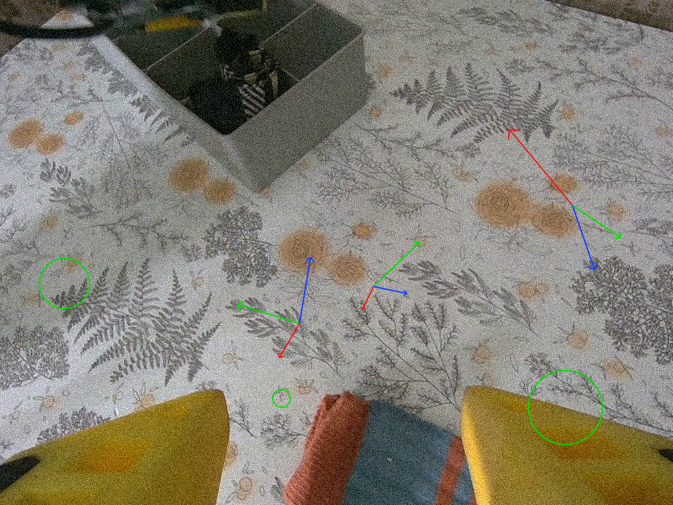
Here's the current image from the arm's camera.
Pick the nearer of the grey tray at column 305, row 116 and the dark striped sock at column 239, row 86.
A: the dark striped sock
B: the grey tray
A

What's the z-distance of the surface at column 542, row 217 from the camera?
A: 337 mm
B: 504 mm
A

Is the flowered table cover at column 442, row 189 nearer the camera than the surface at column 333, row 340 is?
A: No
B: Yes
A

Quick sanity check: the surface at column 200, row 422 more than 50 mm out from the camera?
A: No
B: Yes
B

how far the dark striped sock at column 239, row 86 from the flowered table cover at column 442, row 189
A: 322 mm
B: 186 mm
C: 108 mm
B

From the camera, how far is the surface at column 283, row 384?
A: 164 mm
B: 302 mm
B

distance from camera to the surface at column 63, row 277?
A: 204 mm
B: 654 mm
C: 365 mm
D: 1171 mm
C

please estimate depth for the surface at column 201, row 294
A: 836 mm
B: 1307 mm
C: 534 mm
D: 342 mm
D

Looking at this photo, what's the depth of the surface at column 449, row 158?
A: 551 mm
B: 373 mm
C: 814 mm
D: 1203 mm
B

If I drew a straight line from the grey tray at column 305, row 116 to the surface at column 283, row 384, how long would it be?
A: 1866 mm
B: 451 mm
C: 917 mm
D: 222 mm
D

